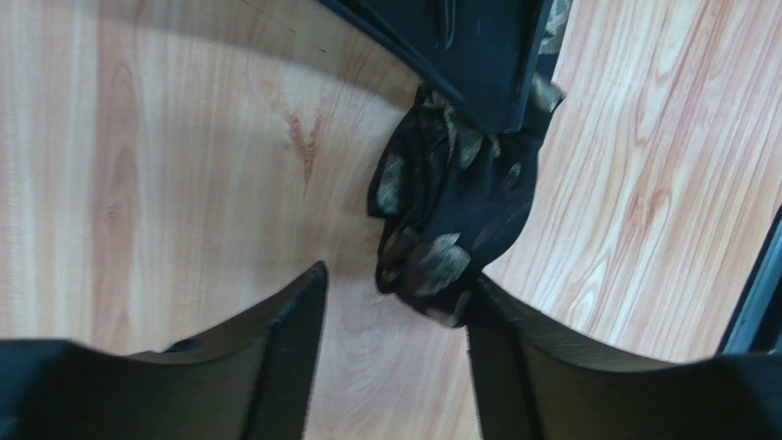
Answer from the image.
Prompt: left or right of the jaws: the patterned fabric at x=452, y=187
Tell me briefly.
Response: Right, I think.

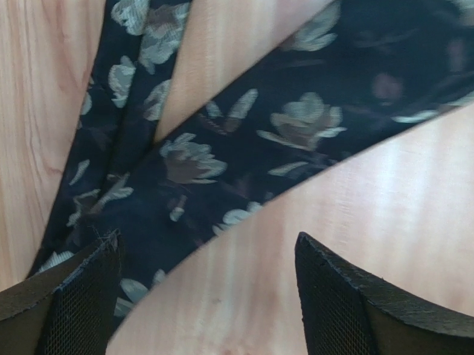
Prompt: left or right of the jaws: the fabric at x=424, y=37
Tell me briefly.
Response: Right, I think.

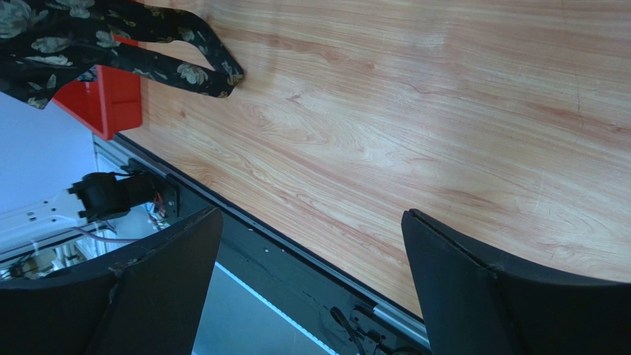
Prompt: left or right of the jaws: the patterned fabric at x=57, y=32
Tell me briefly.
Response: Left, I think.

